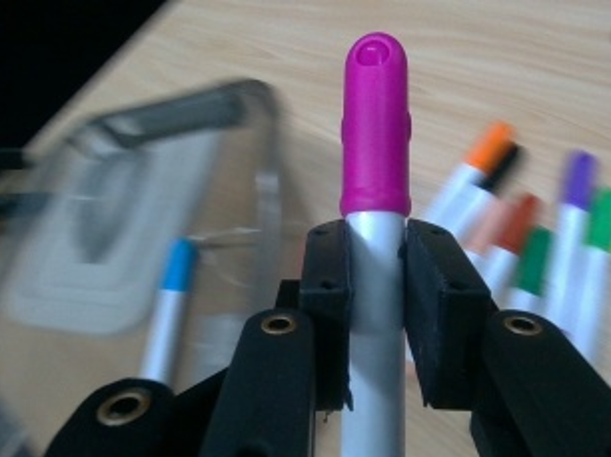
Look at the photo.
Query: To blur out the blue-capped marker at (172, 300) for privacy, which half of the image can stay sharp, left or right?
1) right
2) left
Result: 1
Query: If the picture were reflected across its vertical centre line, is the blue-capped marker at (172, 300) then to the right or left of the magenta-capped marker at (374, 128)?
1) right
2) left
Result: 1
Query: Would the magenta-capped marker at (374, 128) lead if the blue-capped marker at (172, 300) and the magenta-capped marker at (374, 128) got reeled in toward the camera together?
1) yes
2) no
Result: 1
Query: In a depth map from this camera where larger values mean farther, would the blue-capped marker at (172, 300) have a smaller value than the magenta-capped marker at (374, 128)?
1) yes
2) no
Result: 2
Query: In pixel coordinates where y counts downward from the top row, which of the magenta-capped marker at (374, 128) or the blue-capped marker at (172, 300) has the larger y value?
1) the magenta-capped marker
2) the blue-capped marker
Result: 2
